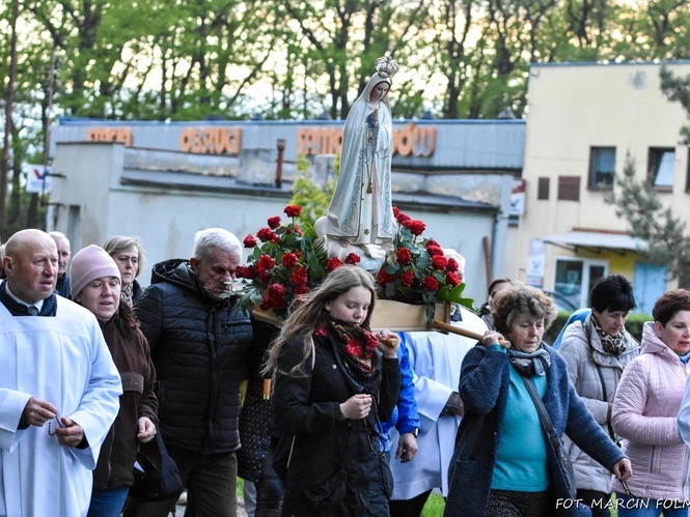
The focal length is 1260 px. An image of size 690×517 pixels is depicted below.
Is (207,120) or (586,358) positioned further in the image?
(207,120)

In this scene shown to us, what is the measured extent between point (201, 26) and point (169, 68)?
7.10 ft

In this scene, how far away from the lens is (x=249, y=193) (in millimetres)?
30724

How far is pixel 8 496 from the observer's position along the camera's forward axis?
5.38 m

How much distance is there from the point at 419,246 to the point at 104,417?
210cm

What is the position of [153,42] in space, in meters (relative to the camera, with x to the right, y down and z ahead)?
(-7.30, -8.21, 47.78)

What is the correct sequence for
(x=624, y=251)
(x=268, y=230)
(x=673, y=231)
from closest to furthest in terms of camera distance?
(x=268, y=230), (x=673, y=231), (x=624, y=251)

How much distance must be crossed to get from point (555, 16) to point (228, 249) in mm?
41923

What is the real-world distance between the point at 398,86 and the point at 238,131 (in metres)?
6.64

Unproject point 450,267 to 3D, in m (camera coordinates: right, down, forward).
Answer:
(0.56, 0.05, 6.62)

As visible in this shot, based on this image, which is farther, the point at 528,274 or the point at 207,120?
the point at 207,120

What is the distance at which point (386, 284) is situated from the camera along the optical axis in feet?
21.8

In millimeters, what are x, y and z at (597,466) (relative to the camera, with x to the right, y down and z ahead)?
(1442, 1193, 7198)

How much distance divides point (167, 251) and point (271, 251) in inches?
951

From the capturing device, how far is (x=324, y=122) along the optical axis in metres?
43.1

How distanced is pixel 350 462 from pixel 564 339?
7.60 feet

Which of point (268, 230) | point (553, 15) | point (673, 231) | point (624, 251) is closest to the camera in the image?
point (268, 230)

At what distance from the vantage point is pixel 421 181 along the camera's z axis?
3310cm

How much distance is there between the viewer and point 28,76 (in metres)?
46.0

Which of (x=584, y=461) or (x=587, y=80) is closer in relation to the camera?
(x=584, y=461)

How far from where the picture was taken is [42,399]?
5.48 metres

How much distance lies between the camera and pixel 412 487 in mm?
7260

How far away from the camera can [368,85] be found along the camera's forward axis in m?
7.17
